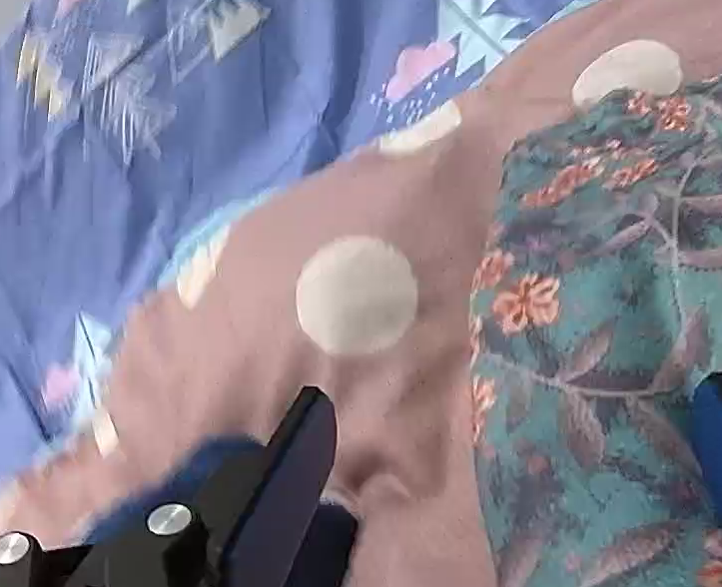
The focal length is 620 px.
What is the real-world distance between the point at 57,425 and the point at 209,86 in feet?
1.47

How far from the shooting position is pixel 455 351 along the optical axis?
0.29 m

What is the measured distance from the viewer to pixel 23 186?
2.433 feet

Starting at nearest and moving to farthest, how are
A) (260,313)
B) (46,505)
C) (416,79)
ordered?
(260,313), (46,505), (416,79)

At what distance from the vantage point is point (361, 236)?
37.0 cm

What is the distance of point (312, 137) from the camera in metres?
0.69

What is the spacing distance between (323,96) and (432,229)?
15.84 inches

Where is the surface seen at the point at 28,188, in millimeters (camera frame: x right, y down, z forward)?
(-462, -126, 741)

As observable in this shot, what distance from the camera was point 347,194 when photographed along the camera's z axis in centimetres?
40.6

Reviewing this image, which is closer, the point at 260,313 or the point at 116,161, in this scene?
the point at 260,313

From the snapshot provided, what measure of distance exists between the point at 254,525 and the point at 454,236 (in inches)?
10.33

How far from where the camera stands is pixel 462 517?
0.689 ft

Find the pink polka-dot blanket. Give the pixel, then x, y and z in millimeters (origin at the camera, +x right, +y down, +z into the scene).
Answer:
(366, 404), at (2, 52, 285)

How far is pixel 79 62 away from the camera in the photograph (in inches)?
27.96

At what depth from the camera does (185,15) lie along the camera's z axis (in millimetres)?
691

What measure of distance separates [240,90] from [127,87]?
156 millimetres

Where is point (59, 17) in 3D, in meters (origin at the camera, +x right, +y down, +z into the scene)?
(-0.433, -0.348, 0.704)

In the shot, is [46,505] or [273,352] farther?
[46,505]
